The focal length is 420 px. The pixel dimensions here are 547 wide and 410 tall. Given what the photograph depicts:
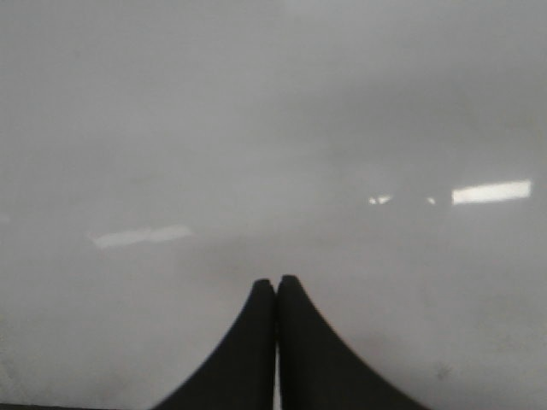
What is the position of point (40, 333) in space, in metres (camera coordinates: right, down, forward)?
(-0.148, 0.086, 0.265)

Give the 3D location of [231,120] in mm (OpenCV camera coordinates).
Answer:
(-23, -38, 207)

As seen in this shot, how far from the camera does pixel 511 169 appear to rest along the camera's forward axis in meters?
0.169

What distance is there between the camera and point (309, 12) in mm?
190

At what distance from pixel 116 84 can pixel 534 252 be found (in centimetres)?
21.6

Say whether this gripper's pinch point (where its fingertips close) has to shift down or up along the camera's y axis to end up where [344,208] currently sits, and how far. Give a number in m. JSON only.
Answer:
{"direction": "up", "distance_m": 0.026}

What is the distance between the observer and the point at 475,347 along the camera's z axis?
0.180 m

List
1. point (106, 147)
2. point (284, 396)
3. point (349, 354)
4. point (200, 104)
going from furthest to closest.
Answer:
point (106, 147), point (200, 104), point (284, 396), point (349, 354)

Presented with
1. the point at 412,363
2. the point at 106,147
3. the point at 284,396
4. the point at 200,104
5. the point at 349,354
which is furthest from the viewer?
the point at 106,147

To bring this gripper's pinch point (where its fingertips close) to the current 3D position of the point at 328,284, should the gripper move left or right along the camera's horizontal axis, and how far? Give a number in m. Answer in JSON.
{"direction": "right", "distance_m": 0.024}

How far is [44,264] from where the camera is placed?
10.15 inches

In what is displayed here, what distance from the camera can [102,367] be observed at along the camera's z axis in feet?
0.824

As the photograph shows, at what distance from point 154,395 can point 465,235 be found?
0.619ft

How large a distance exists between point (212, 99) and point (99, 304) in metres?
0.138

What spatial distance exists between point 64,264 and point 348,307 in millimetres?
170

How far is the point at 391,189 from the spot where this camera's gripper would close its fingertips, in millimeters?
91

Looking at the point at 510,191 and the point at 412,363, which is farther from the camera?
the point at 412,363

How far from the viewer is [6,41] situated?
26.0cm

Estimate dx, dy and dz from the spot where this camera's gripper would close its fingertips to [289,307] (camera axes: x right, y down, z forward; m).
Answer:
(0.002, -0.006, -0.021)

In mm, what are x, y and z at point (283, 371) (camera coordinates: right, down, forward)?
(1, 41, 97)

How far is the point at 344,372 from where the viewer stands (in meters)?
0.071

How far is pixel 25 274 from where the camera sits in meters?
0.264

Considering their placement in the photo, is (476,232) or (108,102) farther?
(108,102)

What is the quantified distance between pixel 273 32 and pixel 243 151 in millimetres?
57

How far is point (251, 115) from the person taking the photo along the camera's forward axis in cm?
20.3

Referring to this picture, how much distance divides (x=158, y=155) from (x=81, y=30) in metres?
0.087

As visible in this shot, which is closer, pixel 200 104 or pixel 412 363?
pixel 412 363
